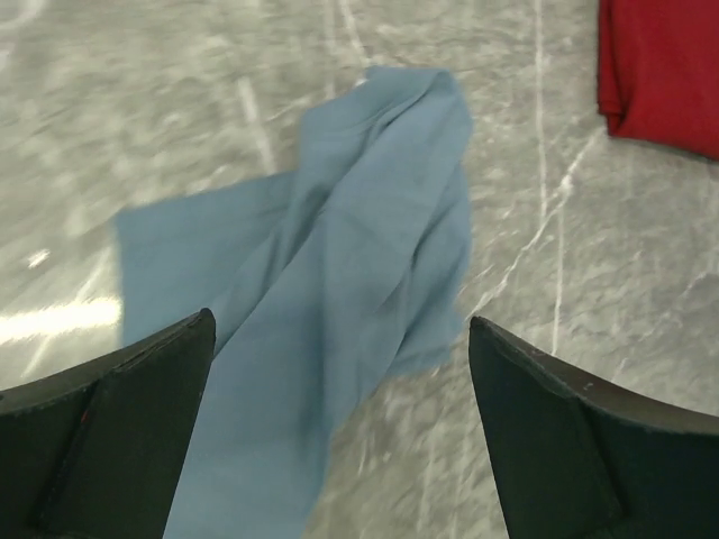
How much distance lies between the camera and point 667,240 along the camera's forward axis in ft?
1.428

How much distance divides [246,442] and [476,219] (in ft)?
0.786

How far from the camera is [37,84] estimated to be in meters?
0.261

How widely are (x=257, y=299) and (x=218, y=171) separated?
0.089 meters

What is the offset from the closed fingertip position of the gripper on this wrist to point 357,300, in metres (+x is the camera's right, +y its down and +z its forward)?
(0.006, 0.000, 0.123)

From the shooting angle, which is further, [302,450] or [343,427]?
[343,427]

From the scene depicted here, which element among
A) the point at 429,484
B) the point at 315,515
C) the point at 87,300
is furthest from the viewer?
the point at 429,484

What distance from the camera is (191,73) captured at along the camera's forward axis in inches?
11.51

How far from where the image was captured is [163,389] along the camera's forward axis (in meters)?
0.111

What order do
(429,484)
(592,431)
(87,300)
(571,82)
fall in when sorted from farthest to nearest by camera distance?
(571,82)
(429,484)
(87,300)
(592,431)

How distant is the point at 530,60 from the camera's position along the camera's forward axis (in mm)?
397

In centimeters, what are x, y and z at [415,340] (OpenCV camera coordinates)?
(3.9, 4.7, 30.0)

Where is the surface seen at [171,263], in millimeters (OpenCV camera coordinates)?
(-118, -6, 276)

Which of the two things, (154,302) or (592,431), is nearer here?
(592,431)

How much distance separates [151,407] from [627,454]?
3.86 inches

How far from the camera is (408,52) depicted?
353 mm

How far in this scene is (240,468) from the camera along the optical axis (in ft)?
0.891

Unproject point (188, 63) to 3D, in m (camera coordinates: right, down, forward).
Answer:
(-0.114, -0.140, 0.292)

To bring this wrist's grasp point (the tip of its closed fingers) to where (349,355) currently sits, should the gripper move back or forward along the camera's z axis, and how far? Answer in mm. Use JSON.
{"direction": "forward", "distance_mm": 127}

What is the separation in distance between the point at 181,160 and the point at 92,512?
0.243m

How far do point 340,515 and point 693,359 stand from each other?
0.377 m

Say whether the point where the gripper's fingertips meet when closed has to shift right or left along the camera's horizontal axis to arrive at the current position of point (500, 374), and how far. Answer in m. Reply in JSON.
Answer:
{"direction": "right", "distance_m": 0.044}

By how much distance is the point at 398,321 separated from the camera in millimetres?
290

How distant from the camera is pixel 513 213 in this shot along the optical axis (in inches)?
14.66

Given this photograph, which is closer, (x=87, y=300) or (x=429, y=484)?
(x=87, y=300)

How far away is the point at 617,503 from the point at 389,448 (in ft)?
0.868

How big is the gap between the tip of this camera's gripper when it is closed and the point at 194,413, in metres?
0.053
